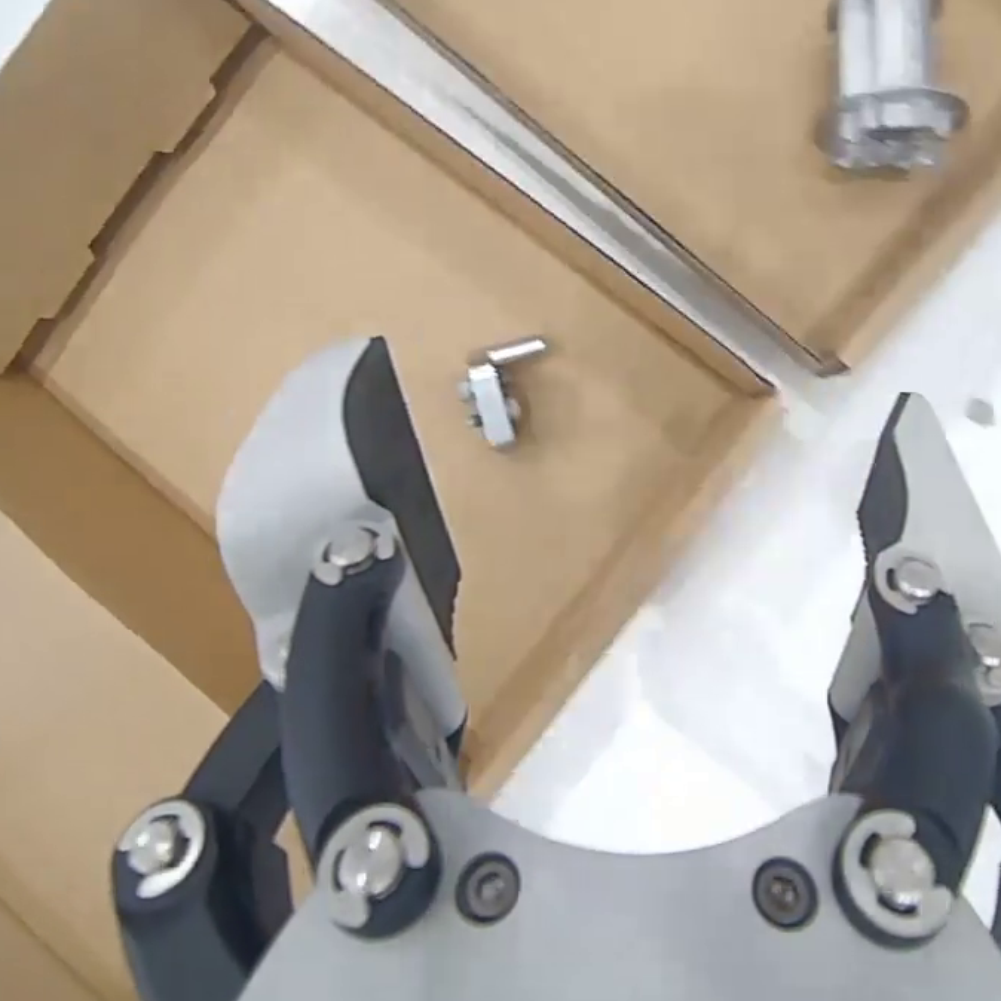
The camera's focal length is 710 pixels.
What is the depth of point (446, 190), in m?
0.32
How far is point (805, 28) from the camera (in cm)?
30.2
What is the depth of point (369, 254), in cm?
31.9
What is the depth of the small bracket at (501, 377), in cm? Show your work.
True size ≈ 4.2 cm
Edge pixels: (481, 434), (514, 342)
Size in pixels = sqrt((514 - 481)^2 + (434 - 342)^2) = 98 px
Distance from the camera = focal length * true size / size in pixels = 710 * 4.2 / 98 = 30.4 cm
